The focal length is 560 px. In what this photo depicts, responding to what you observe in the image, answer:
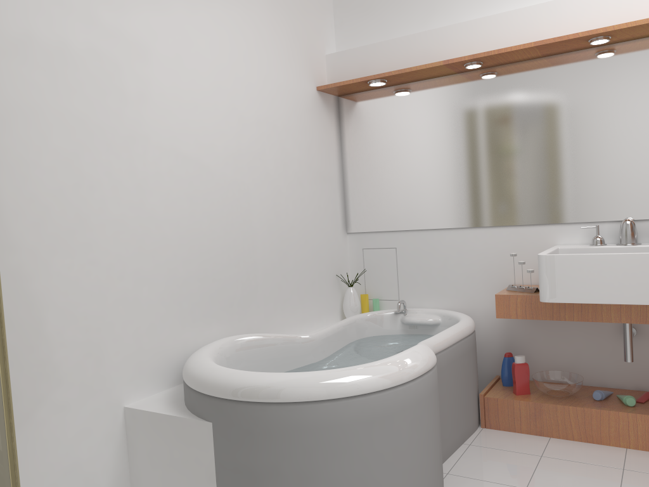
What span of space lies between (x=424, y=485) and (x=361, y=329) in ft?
4.45

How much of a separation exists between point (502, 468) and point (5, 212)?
2.22m

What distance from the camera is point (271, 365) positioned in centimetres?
265

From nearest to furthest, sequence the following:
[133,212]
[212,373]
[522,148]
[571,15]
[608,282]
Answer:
1. [212,373]
2. [133,212]
3. [608,282]
4. [571,15]
5. [522,148]

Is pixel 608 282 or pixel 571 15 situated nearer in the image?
pixel 608 282

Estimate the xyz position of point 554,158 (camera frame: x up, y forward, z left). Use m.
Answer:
(0.45, 2.99, -1.23)

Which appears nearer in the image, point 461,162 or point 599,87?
point 599,87

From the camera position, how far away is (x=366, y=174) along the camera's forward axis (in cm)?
358

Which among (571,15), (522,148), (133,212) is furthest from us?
(522,148)

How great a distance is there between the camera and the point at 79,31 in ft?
6.67

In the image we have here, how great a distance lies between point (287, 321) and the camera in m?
3.08

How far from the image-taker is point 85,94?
80.6 inches

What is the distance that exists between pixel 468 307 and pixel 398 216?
694 millimetres

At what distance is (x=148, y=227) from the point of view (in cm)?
228

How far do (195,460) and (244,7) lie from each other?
7.04 ft

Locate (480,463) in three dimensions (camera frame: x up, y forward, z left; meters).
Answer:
(-1.00, 2.55, -0.70)

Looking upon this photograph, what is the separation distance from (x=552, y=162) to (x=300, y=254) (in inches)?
57.6

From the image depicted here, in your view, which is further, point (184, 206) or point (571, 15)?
point (571, 15)

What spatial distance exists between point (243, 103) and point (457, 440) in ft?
6.42

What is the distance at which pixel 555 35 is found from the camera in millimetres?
2826

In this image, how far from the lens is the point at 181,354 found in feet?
7.91

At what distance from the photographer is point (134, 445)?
2.14 metres

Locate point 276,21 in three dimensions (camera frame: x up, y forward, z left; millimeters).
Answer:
(1214, 3081, 262)
